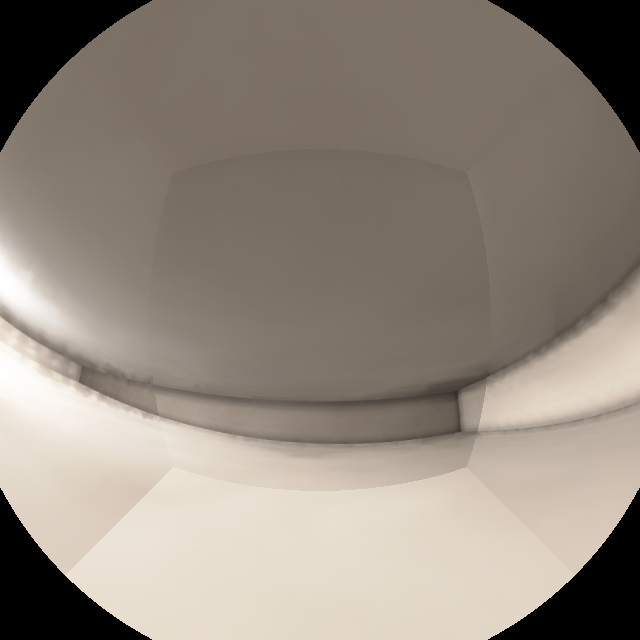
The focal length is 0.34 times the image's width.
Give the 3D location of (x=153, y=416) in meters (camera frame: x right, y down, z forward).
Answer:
(-0.941, 0.545, 0.891)

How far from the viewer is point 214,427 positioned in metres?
0.958

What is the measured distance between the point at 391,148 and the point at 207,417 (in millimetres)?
1271

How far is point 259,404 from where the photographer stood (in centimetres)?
98.9

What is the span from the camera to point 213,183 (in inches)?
3.63

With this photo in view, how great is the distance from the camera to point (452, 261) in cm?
14.2

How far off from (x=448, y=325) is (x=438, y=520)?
216mm

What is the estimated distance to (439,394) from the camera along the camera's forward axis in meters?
0.867

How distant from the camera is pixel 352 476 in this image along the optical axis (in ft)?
0.946

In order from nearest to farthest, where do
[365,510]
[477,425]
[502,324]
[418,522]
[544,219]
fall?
[544,219] → [418,522] → [365,510] → [502,324] → [477,425]

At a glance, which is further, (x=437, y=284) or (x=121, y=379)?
(x=121, y=379)

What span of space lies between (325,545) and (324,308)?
0.666ft

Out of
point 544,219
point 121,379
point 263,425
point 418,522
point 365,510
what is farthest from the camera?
point 121,379

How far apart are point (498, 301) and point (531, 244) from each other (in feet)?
0.299

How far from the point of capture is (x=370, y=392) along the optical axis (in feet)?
2.326

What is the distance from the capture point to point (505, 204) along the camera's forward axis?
8.8cm

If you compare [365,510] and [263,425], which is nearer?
[365,510]

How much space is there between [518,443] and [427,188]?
47.9 centimetres

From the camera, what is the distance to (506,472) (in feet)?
0.480

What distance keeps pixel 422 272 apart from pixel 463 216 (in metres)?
0.060

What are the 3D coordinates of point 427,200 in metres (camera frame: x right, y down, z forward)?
(0.061, -0.068, 0.100)

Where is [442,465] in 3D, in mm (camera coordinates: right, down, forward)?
(212, 252, 275)

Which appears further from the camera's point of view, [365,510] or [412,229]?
[365,510]
